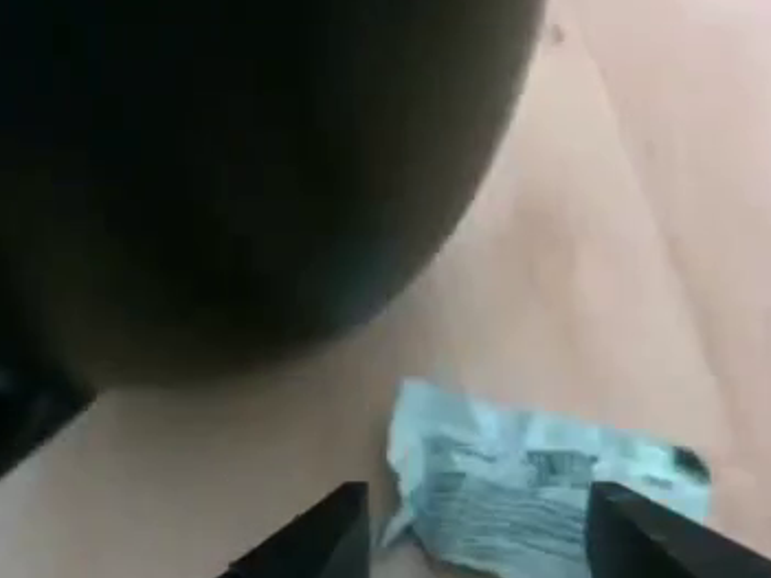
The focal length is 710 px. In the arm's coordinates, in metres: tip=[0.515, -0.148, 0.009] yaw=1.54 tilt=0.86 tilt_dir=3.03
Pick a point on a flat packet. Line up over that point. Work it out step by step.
Flat packet: pixel (548, 499)
Going straight down, the gripper lands at: (474, 514)
Error right in the picture ≈ 0.012 m
Error up in the picture ≈ 0.002 m
Picture right, in the arm's axes = (cos(yaw), sin(yaw)) = (cos(1.54), sin(1.54)) = (0.031, 1.000)
Picture up, in the arm's axes = (-sin(yaw), cos(yaw)) = (-1.000, 0.031)
Move = error right × picture right + error up × picture up = 0.012 × (0.031, 1.000) + 0.002 × (-1.000, 0.031) = (-0.002, 0.012) m
Goal = tip + move = (0.515, -0.148) + (-0.002, 0.012) = (0.513, -0.136) m
Distance to move = √((-0.002)² + 0.012²) = 0.012 m
Already lined up (within 0.02 m)? 0.012 < 0.02, so yes
